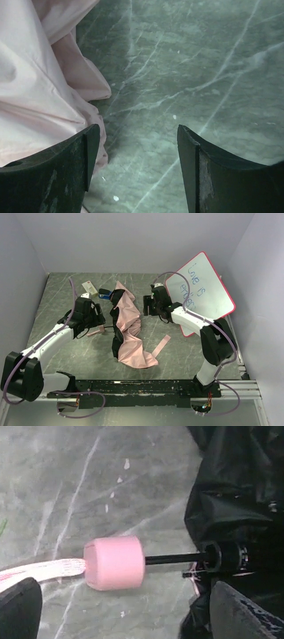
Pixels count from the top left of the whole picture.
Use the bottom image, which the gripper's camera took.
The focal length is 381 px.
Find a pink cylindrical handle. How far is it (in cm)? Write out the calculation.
Location: (113, 562)
Endpoints: (86, 564), (145, 561)
Apparent size = √((145 - 86)² + (564 - 561)²) = 59 px
Physical size ≈ 3.6 cm
Depth = focal length · physical size / apparent size = 381 · 3.6 / 59 = 23.2 cm
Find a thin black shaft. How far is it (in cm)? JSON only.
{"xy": [173, 560], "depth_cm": 25.6}
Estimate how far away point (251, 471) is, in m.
0.224
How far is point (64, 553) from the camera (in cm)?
23.9
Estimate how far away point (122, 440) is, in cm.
24.0
